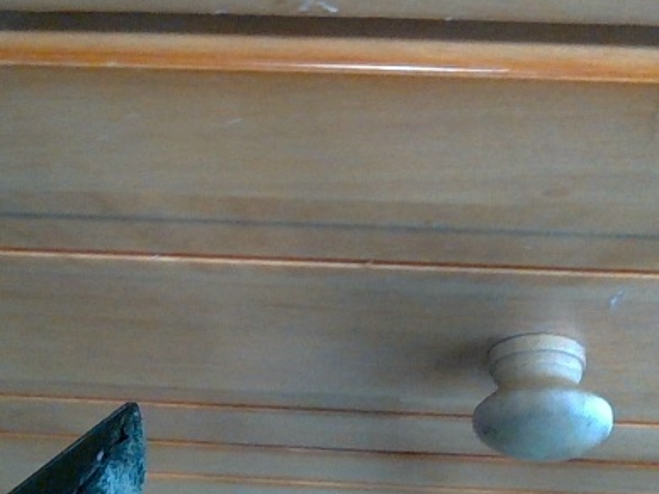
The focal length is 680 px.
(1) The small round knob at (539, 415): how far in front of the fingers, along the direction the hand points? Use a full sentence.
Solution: Measured along the approach axis, the fingertips are short of the small round knob at (539, 415) by 0.012 m.
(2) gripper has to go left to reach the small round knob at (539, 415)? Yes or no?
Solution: No.
